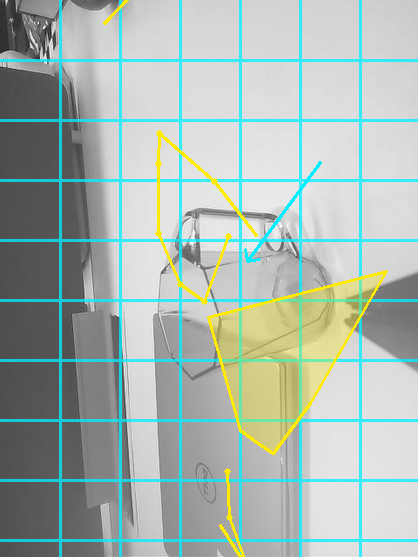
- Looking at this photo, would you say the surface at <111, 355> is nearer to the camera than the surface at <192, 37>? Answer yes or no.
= no
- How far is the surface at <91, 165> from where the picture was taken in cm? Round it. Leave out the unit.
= 70
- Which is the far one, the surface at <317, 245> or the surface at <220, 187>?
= surface at <220, 187>
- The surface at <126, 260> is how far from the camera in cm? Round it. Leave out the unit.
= 60
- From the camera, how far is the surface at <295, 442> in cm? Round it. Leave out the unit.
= 32
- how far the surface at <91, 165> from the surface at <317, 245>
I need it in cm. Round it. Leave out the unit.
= 53
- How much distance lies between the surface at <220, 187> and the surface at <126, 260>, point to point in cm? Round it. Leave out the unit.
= 27
